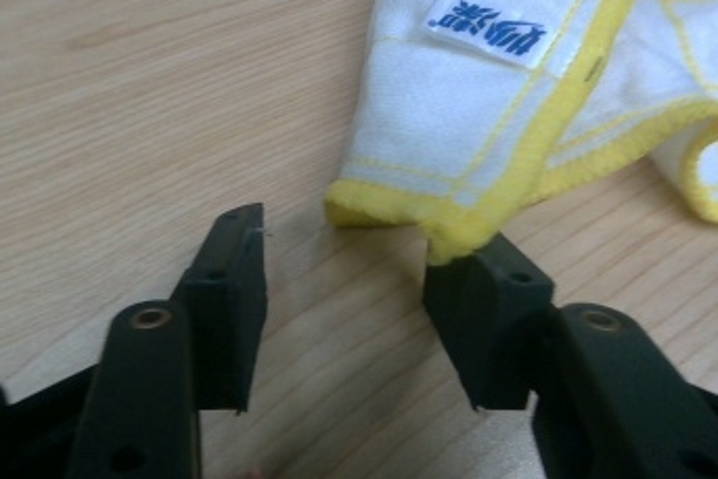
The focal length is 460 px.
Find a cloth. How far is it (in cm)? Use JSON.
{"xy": [541, 78], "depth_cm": 8.3}
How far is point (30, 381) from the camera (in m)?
0.10
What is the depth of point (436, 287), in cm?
8.9
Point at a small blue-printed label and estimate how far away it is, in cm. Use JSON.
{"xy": [467, 21], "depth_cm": 9.0}
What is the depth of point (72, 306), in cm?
10.9
